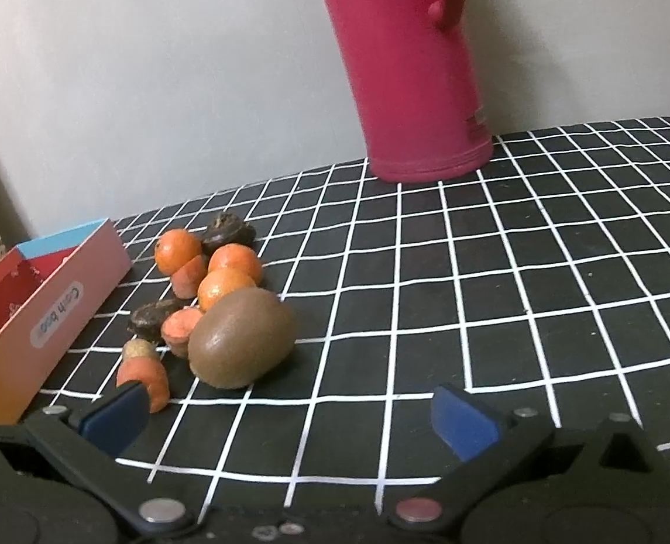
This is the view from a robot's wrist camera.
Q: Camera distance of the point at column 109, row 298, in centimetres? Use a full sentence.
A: From where the picture was taken, the point at column 109, row 298 is about 36.1 cm away.
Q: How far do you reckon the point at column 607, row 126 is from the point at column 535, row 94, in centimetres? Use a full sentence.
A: The distance separating the point at column 607, row 126 and the point at column 535, row 94 is roughly 9.4 cm.
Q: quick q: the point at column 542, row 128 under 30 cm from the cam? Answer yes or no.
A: no
